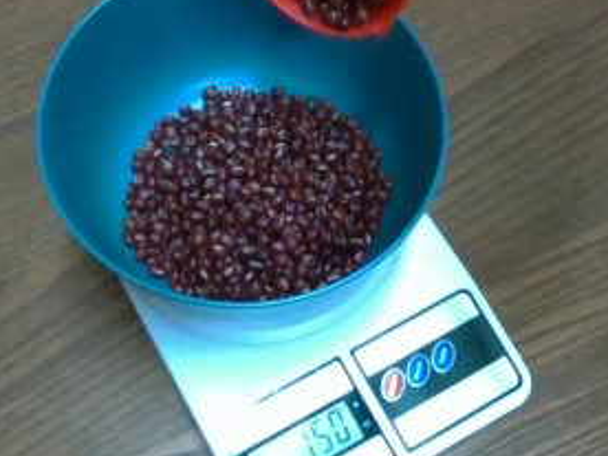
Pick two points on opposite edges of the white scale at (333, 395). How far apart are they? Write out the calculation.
Real size ≈ 15.2 cm
Edges: (197, 419), (470, 276)
Apparent size = √((470 - 197)² + (419 - 276)²) = 308 px
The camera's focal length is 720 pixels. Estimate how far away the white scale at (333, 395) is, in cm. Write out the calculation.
Distance from the camera = focal length · real size / apparent size = 720 · 15.2 / 308 = 35.5 cm
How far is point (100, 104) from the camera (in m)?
0.327
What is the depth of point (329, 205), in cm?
32.9
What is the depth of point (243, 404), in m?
0.338
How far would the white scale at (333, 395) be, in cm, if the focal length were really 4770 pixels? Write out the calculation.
Distance from the camera = focal length · real size / apparent size = 4770 · 15.2 / 308 = 235.4 cm
